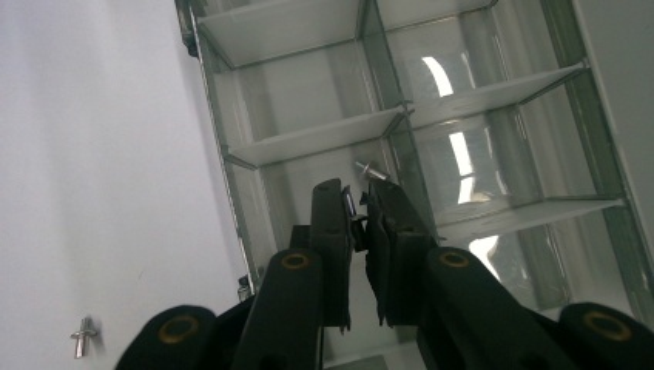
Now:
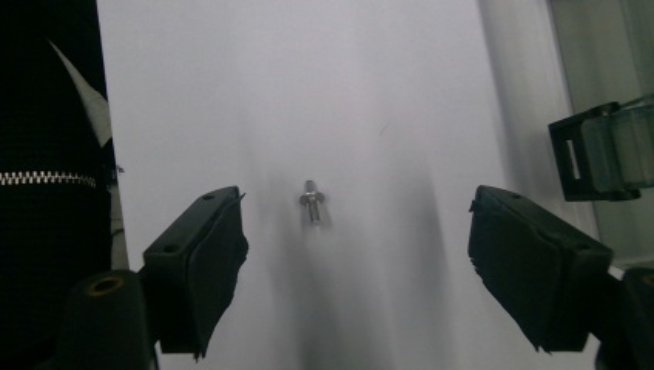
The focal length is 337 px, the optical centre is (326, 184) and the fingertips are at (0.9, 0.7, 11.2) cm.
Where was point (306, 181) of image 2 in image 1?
[81, 320]
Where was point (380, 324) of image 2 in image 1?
out of view
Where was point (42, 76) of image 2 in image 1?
out of view
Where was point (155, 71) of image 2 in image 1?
out of view
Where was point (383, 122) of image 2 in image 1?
[140, 268]
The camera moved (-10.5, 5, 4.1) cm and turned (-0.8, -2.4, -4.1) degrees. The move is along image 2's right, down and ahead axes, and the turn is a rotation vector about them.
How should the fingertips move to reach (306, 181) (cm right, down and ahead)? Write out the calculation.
Same point in image 1: (81, 320)
Lens distortion: small
Without the rotation = (81, 320) rotated by (0.8, 2.4, 4.1) degrees = (95, 294)
Shift in x = 95 − 306 = -211 px
Pixels from centre = 95 − 326 = -231 px
Depth = (focal length × move right − pixels from centre × move ahead) ÷ shift = (337 × (-10.5) − (-231) × 4.1) ÷ (-211) = (-3538.5 − (-947.1)) ÷ (-211) = -2591.4 ÷ (-211) = 12.3 cm
Right of the camera = (x − centre x) × depth ÷ focal length = (306 − 326) × 12.3 ÷ 337 = -0.7 cm
Down from the camera = (y − centre y) × depth ÷ focal length = (181 − 184) × 12.3 ÷ 337 = -0.1 cm
Offset = (right, down, depth) − fingertips = (-0.7, -0.1, 12.3) − (0.9, 0.7, 11.2) = (-1.6, -0.8, 1.1) cm
Between the fingers? maybe
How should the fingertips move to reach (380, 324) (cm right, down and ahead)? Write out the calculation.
Same point in image 1: out of view, so can't triangulate
Estimated depth ≈ 12.0 cm
Right of the camera = (x − centre x) × depth ÷ focal length = (380 − 326) × 12.0 ÷ 337 = 1.9 cm
Down from the camera = (y − centre y) × depth ÷ focal length = (324 − 184) × 12.0 ÷ 337 = 5.0 cm
Offset = (right, down, depth) − fingertips = (1.9, 5.0, 12.0) − (0.9, 0.7, 11.2) = (1.0, 4.3, 0.8) cm
Between the fingers? no
